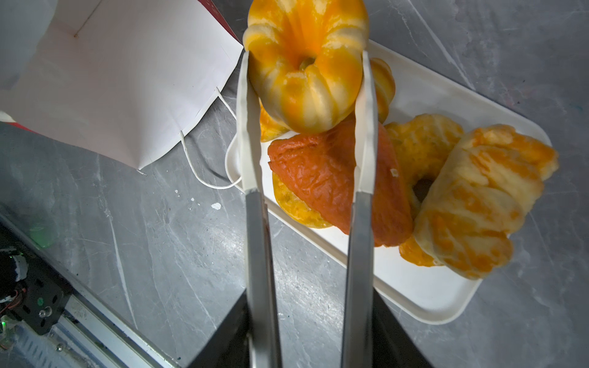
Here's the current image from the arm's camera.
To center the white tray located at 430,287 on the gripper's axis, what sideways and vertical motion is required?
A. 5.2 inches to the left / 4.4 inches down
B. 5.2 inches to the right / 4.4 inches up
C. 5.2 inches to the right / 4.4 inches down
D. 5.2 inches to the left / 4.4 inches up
C.

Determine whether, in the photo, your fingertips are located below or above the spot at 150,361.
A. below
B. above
B.

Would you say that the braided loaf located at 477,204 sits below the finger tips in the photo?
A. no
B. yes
A.

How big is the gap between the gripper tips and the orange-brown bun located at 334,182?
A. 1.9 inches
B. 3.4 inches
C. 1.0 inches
B.

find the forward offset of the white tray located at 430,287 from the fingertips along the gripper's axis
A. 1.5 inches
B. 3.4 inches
B.

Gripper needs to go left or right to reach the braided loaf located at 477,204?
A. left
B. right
B.

